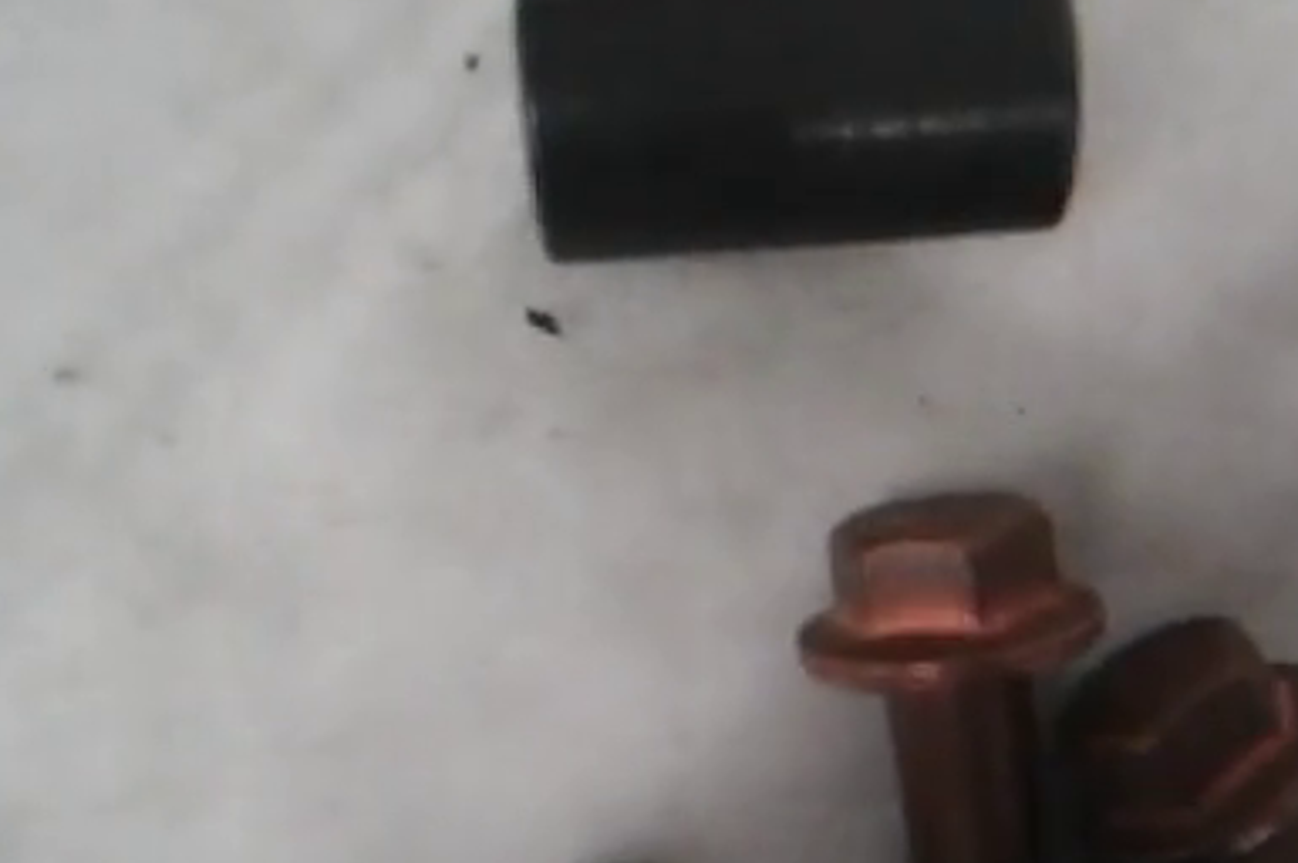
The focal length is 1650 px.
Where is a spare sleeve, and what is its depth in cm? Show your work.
Position in the image: (800, 106)
Opposite edges: (527, 120), (1076, 88)
Size in pixels = sqrt((1076 - 527)^2 + (120 - 88)^2) = 550 px
True size ≈ 3.4 cm
Depth = focal length * true size / size in pixels = 1650 * 3.4 / 550 = 10.2 cm
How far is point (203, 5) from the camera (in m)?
0.111
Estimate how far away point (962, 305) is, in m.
0.118
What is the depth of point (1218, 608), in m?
0.123
